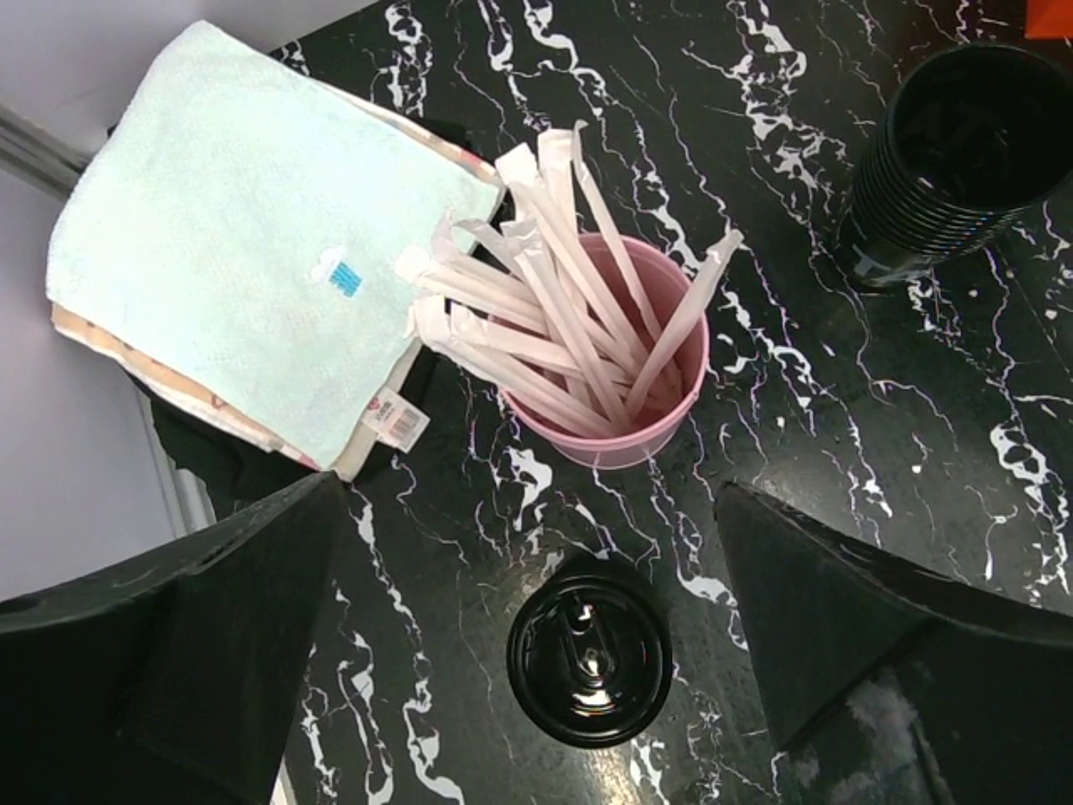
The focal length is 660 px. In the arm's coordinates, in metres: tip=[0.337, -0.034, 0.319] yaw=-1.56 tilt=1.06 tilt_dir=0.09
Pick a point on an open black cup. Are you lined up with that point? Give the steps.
Open black cup: pixel (964, 151)
Spot straight below the gripper: (598, 520)
Error right in the image ≈ 0.213 m
Error up in the image ≈ 0.206 m
Image right, in the arm's axes = (cos(yaw), sin(yaw)) = (cos(-1.56), sin(-1.56)) = (0.011, -1.000)
Image up, in the arm's axes = (-sin(yaw), cos(yaw)) = (1.000, 0.011)
Move = error right × image right + error up × image up = 0.213 × (0.011, -1.000) + 0.206 × (1.000, 0.011) = (0.208, -0.211) m
Goal = tip + move = (0.337, -0.034) + (0.208, -0.211) = (0.545, -0.245) m
Length of the move = √(0.208² + (-0.211)²) = 0.296 m
Lined up (within 0.02 m)? 0.296 ≥ 0.02, so no
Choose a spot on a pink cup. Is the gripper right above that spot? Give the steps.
Pink cup: pixel (612, 403)
Spot straight below the gripper: (598, 520)
Error right in the image ≈ 0.013 m
Error up in the image ≈ 0.068 m
Image right, in the arm's axes = (cos(yaw), sin(yaw)) = (cos(-1.56), sin(-1.56)) = (0.011, -1.000)
Image up, in the arm's axes = (-sin(yaw), cos(yaw)) = (1.000, 0.011)
Move = error right × image right + error up × image up = 0.013 × (0.011, -1.000) + 0.068 × (1.000, 0.011) = (0.068, -0.012) m
Goal = tip + move = (0.337, -0.034) + (0.068, -0.012) = (0.405, -0.046) m
Length of the move = √(0.068² + (-0.012)²) = 0.069 m
Lined up (within 0.02 m)? 0.069 ≥ 0.02, so no
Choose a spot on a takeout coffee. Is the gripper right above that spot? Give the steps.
Takeout coffee: pixel (589, 654)
Spot straight below the gripper: (598, 520)
Error right in the image ≈ -0.002 m
Error up in the image ≈ -0.076 m
Image right, in the arm's axes = (cos(yaw), sin(yaw)) = (cos(-1.56), sin(-1.56)) = (0.011, -1.000)
Image up, in the arm's axes = (-sin(yaw), cos(yaw)) = (1.000, 0.011)
Move = error right × image right + error up × image up = -0.002 × (0.011, -1.000) + (-0.076) × (1.000, 0.011) = (-0.076, 0.001) m
Goal = tip + move = (0.337, -0.034) + (-0.076, 0.001) = (0.261, -0.033) m
Length of the move = √((-0.076)² + 0.001²) = 0.076 m
Lined up (within 0.02 m)? 0.076 ≥ 0.02, so no
